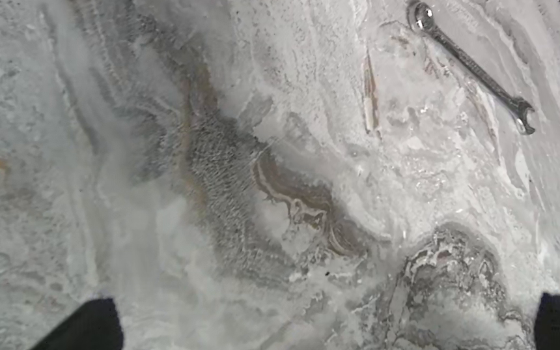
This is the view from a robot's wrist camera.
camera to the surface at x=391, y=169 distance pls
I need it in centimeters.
approximately 27.9 centimeters
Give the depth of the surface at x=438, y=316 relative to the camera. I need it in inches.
approximately 11.7 inches
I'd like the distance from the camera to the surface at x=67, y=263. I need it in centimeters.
approximately 18.4 centimeters
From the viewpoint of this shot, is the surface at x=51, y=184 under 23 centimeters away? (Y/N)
Y
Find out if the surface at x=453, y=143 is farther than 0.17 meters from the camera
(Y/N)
Y
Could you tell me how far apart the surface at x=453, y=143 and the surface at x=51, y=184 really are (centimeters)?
approximately 25.6 centimeters
